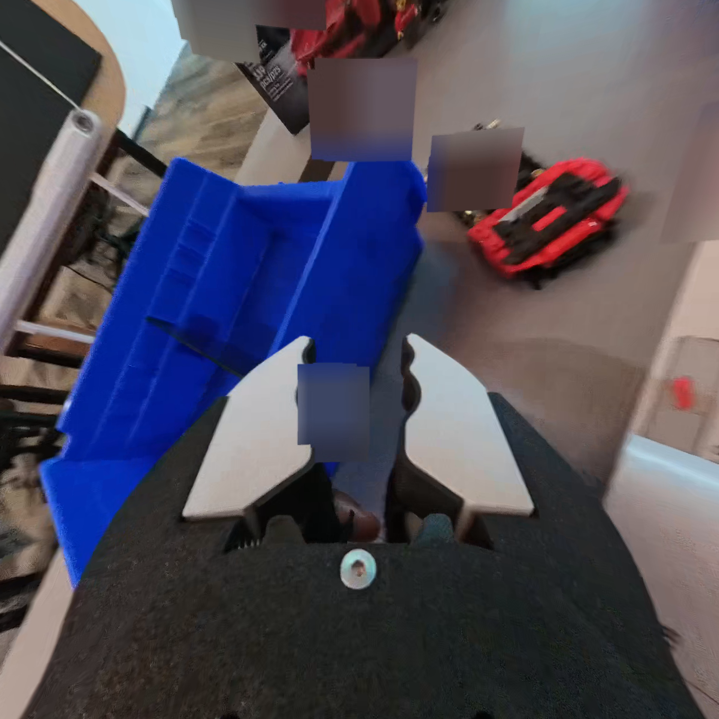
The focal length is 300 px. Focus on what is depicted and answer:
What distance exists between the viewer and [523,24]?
24.1 cm

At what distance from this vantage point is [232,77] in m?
2.433

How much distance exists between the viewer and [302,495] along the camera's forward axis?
7.2 cm

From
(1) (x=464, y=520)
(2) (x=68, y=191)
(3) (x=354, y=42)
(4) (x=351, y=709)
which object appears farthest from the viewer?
(3) (x=354, y=42)

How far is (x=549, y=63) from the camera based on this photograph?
0.719 feet

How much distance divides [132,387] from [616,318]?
0.362 m

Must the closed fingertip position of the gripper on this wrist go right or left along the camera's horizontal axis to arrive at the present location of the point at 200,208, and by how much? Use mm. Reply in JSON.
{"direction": "left", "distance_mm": 146}

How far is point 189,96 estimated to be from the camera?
287.8 centimetres

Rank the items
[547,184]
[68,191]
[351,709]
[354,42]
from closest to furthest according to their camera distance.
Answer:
[351,709]
[547,184]
[68,191]
[354,42]

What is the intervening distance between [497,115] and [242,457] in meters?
0.295

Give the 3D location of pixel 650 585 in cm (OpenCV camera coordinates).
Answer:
(11.5, 8.9, 11.9)

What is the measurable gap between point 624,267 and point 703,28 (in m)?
0.153

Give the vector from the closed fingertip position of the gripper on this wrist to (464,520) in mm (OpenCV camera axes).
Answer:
(23, 43, -81)

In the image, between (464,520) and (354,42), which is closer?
(464,520)

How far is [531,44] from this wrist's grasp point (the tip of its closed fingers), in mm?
282

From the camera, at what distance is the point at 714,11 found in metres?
0.173

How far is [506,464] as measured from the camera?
0.233 feet

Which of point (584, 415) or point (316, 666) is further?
point (584, 415)

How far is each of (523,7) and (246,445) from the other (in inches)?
15.25

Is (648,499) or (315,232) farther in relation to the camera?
(315,232)

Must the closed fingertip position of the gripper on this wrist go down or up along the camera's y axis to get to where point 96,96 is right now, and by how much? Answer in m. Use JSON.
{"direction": "up", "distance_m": 0.195}

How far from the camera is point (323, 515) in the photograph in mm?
195

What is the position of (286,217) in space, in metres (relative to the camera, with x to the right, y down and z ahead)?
(-0.068, -0.134, 0.283)

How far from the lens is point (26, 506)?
7.572 ft

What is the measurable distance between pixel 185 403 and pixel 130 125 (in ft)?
15.195

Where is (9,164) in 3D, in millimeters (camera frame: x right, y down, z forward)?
(-247, -138, 213)

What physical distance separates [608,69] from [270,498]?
0.312 metres
